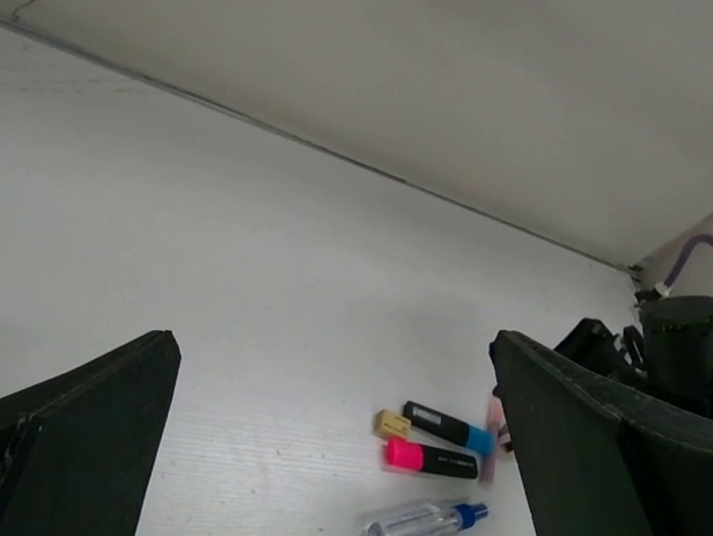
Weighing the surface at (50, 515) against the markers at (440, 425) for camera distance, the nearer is the surface at (50, 515).
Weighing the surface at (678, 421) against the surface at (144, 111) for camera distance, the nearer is the surface at (678, 421).
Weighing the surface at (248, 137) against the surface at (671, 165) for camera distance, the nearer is the surface at (248, 137).
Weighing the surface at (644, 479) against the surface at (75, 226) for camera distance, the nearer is the surface at (644, 479).
